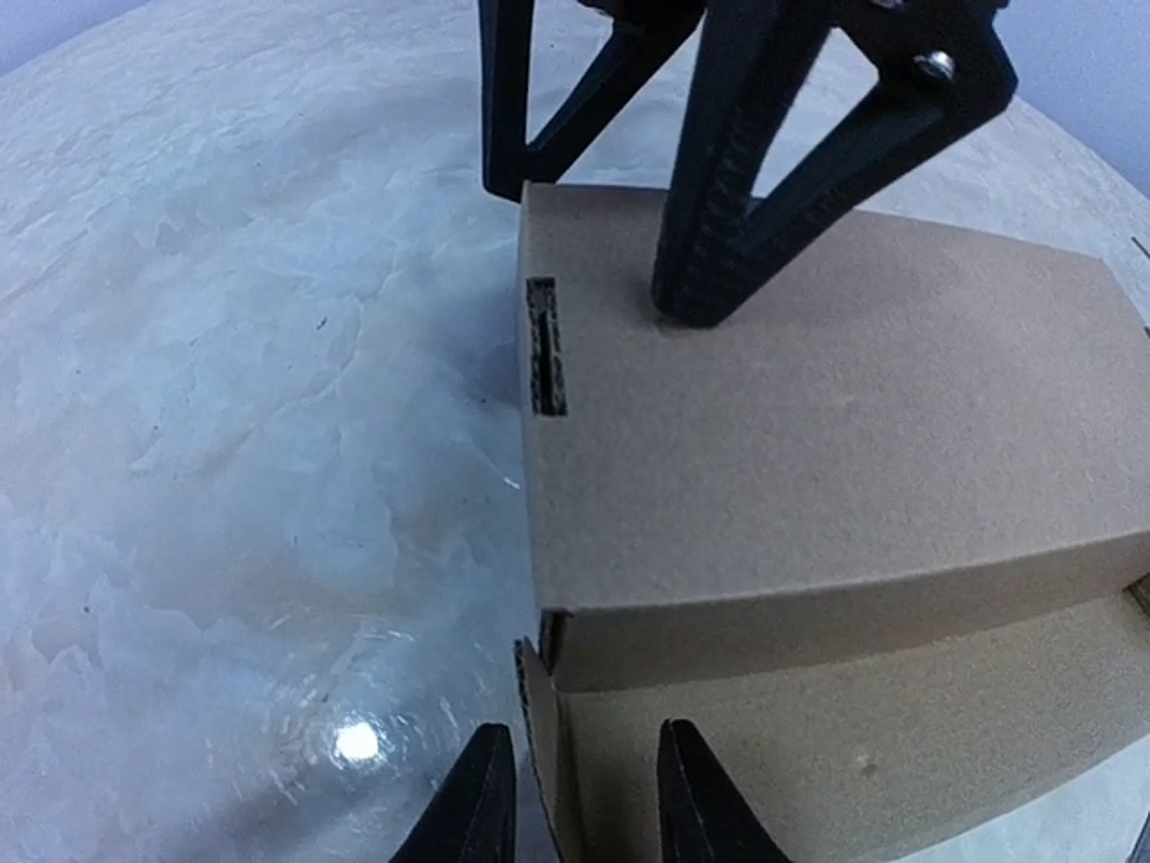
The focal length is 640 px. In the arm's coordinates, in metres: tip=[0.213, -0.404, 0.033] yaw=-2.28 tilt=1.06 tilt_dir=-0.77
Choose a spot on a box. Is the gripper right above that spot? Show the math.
Box: at (840, 522)
Spot straight below the gripper: (572, 758)
Gap right in the picture ≈ 0.038 m
Gap up in the picture ≈ 0.030 m
Picture right, in the arm's axes = (cos(yaw), sin(yaw)) = (cos(-2.28), sin(-2.28)) = (-0.651, -0.759)
Picture up, in the arm's axes = (-sin(yaw), cos(yaw)) = (0.759, -0.651)
Move = gap right × picture right + gap up × picture up = 0.038 × (-0.651, -0.759) + 0.030 × (0.759, -0.651) = (-0.002, -0.048) m
Target = tip + move = (0.213, -0.404) + (-0.002, -0.048) = (0.211, -0.452) m
Distance to move = √((-0.002)² + (-0.048)²) = 0.048 m
Lined up (within 0.02 m)? 0.048 ≥ 0.02, so no
